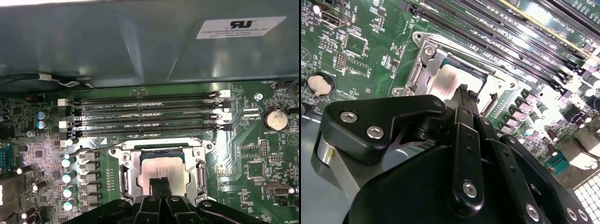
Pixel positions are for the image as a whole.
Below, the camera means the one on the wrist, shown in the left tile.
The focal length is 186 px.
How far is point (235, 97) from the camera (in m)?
0.184
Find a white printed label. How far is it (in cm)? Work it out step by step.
Position in the image: (240, 26)
Endpoints: (200, 29), (275, 26)
Size in pixels = sqrt((275 - 200)^2 + (29 - 26)^2) = 75 px
Real size ≈ 3.0 cm
Depth = focal length * real size / size in pixels = 186 * 3.0 / 75 = 7.4 cm
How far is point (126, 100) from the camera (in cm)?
18.3
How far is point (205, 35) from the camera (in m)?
0.080
